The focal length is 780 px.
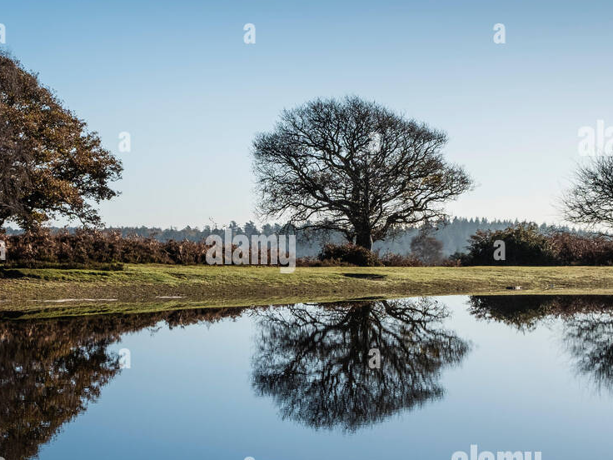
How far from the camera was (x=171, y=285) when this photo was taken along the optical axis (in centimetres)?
2468

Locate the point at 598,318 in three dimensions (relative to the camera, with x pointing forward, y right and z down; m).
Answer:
(17.12, 6.21, 1.91)

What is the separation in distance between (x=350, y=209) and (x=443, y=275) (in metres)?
10.9

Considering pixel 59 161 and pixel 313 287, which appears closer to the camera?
pixel 313 287

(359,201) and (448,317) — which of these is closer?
(448,317)

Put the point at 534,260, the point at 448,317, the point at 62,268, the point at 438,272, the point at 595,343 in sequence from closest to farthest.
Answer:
the point at 595,343
the point at 448,317
the point at 62,268
the point at 438,272
the point at 534,260

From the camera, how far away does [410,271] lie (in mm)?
33926

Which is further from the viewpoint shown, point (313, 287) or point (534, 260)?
point (534, 260)

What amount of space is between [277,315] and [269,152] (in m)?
25.4

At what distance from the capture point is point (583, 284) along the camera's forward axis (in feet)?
106

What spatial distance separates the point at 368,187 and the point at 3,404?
116 feet

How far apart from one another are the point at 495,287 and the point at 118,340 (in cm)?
2066

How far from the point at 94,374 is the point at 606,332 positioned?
9384 millimetres

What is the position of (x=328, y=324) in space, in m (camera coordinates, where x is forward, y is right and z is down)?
(15.60, 0.44, 1.89)

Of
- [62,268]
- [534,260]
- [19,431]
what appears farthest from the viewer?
[534,260]

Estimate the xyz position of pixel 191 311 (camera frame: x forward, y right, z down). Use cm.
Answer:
(1888, -279, 198)

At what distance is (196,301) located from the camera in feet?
74.5

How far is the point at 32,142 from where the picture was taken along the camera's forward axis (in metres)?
33.4

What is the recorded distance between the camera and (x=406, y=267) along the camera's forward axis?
36515mm

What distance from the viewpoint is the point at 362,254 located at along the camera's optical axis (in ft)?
121

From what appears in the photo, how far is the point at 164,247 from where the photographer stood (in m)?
29.9

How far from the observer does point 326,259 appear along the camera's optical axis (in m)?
36.6

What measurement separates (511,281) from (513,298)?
300 inches
